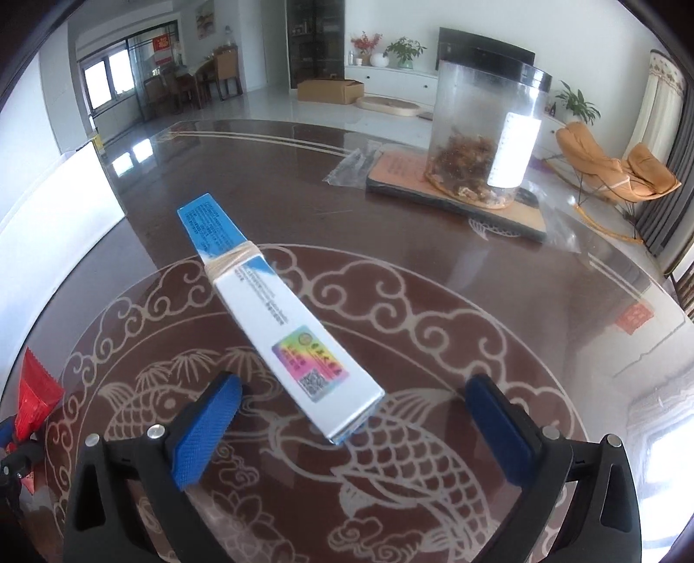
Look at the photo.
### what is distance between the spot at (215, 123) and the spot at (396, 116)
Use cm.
208.4 cm

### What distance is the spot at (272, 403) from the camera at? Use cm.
It's roughly 11.2 cm from the lens.

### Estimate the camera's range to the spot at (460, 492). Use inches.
3.4 in.

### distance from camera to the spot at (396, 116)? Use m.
1.918 m from the camera.

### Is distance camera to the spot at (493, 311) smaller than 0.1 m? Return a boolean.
false

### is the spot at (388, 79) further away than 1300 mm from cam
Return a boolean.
true

